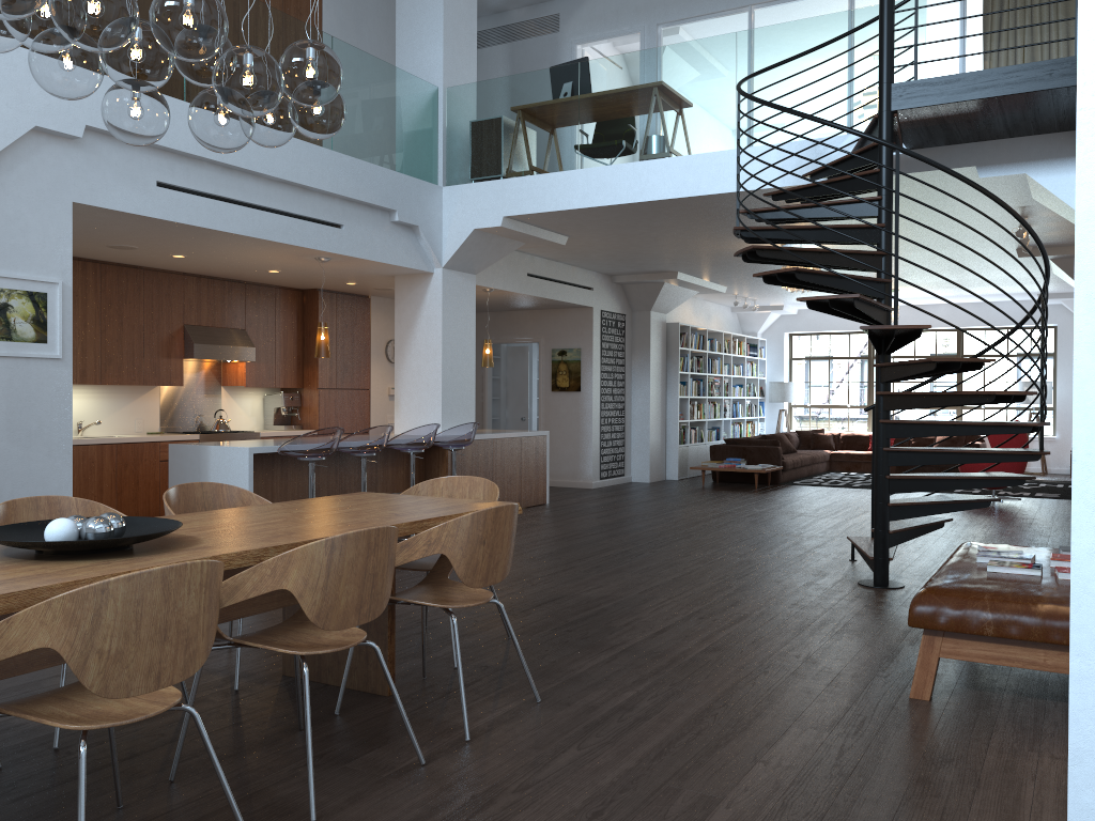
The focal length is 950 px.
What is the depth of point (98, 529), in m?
2.97
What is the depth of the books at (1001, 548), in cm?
497.1
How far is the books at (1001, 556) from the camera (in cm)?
466.8
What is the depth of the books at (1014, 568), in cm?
441.0
